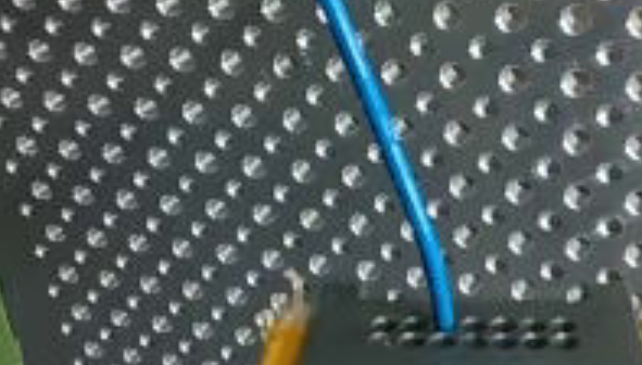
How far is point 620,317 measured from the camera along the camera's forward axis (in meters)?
0.117

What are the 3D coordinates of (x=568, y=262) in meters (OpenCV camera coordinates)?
(0.084, 0.027, 0.325)

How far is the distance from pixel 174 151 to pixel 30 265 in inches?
4.20

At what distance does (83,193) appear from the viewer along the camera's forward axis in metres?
0.411

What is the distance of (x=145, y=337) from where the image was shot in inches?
17.17

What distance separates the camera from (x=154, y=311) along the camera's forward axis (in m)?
0.424

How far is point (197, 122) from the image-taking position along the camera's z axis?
36.7 cm

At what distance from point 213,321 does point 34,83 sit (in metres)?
0.115

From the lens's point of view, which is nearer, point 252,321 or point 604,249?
point 604,249

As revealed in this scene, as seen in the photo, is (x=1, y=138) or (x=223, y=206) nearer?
(x=223, y=206)

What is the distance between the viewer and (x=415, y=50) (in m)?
0.315

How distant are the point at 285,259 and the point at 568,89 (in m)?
0.135

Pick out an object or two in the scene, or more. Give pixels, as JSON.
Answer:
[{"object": "thin blue cable", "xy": [366, 76]}]

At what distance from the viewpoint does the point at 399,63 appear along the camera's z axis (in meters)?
0.321

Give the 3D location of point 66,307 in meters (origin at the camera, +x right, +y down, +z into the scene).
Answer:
(-0.109, 0.055, 0.447)

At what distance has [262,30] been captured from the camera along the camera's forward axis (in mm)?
334

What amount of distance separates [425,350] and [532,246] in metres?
0.223

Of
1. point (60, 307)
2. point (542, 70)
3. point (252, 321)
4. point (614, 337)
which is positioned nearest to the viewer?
point (614, 337)
